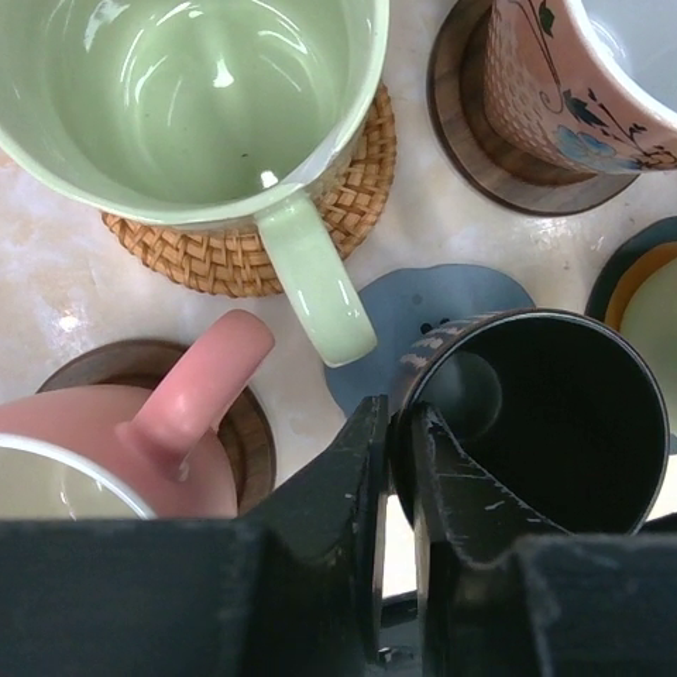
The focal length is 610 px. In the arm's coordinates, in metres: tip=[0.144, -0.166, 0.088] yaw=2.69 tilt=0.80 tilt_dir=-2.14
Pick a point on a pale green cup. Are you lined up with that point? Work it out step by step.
Pale green cup: pixel (177, 106)
Going straight down, the gripper lands at: (371, 376)
Error right in the picture ~ -0.064 m
Error up in the picture ~ 0.091 m
Picture right, in the arm's axes = (cos(yaw), sin(yaw)) = (cos(2.69), sin(2.69)) = (-0.900, 0.436)
Picture up, in the arm's axes = (-sin(yaw), cos(yaw)) = (-0.436, -0.900)
Move = error right * picture right + error up * picture up = -0.064 * (-0.900, 0.436) + 0.091 * (-0.436, -0.900) = (0.018, -0.110) m
Goal = tip + move = (0.144, -0.166) + (0.018, -0.110) = (0.162, -0.276) m
Length of the move = sqrt(0.018**2 + (-0.110)**2) = 0.111 m
Lined up (within 0.02 m)? 0.111 >= 0.02, so no
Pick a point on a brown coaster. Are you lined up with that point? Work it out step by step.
Brown coaster: pixel (126, 363)
Going straight down, the gripper lands at: (371, 376)
Error right in the picture ~ -0.086 m
Error up in the picture ~ 0.006 m
Picture right, in the arm's axes = (cos(yaw), sin(yaw)) = (cos(2.69), sin(2.69)) = (-0.900, 0.436)
Picture up, in the arm's axes = (-sin(yaw), cos(yaw)) = (-0.436, -0.900)
Move = error right * picture right + error up * picture up = -0.086 * (-0.900, 0.436) + 0.006 * (-0.436, -0.900) = (0.075, -0.043) m
Goal = tip + move = (0.144, -0.166) + (0.075, -0.043) = (0.219, -0.209) m
Length of the move = sqrt(0.075**2 + (-0.043)**2) = 0.086 m
Lined up (within 0.02 m)? 0.086 >= 0.02, so no
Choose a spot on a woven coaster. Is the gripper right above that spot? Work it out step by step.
Woven coaster: pixel (217, 261)
Going straight down, the gripper lands at: (371, 376)
Error right in the picture ~ -0.053 m
Error up in the picture ~ 0.041 m
Picture right, in the arm's axes = (cos(yaw), sin(yaw)) = (cos(2.69), sin(2.69)) = (-0.900, 0.436)
Picture up, in the arm's axes = (-sin(yaw), cos(yaw)) = (-0.436, -0.900)
Move = error right * picture right + error up * picture up = -0.053 * (-0.900, 0.436) + 0.041 * (-0.436, -0.900) = (0.030, -0.060) m
Goal = tip + move = (0.144, -0.166) + (0.030, -0.060) = (0.174, -0.226) m
Length of the move = sqrt(0.030**2 + (-0.060)**2) = 0.067 m
Lined up (within 0.02 m)? 0.067 >= 0.02, so no
